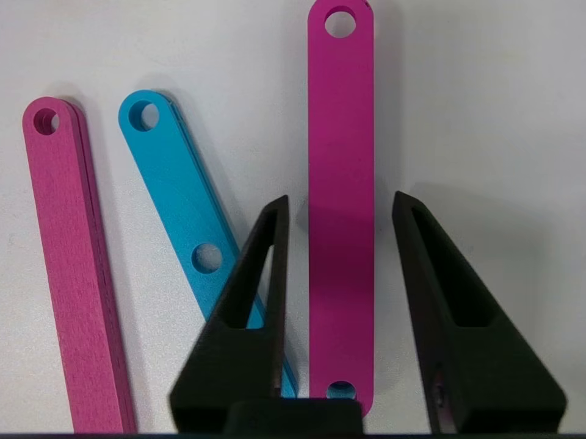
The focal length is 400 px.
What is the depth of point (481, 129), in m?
0.126
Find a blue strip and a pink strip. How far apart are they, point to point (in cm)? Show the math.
Blue strip: pixel (159, 145), depth ≈ 12.9 cm
Pink strip: pixel (341, 117), depth ≈ 11.8 cm
Offset in the image plane ≈ 5.9 cm
Depth offset = 12.9 − 11.8 = 1.1 cm
Straight-line distance = √(offset in the image plane² + depth offset²) = √(5.9² + 1.1²) = 6.0 cm
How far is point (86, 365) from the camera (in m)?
0.133
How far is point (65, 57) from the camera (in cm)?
13.9
